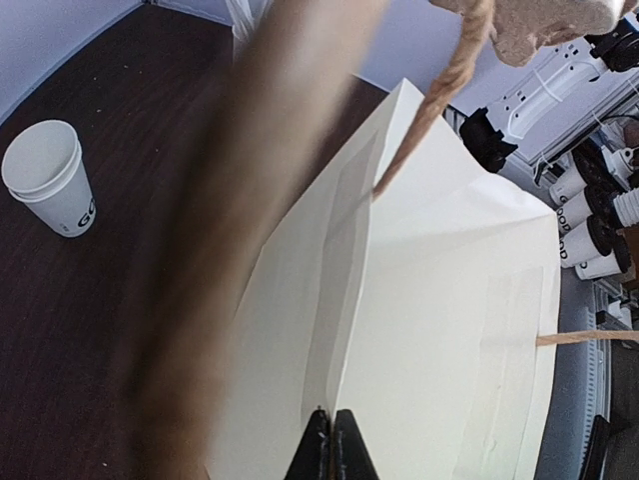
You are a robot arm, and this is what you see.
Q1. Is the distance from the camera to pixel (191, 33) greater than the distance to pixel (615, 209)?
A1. no

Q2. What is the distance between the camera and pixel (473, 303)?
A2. 18.9 centimeters

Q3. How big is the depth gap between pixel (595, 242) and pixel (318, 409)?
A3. 41.7 centimeters

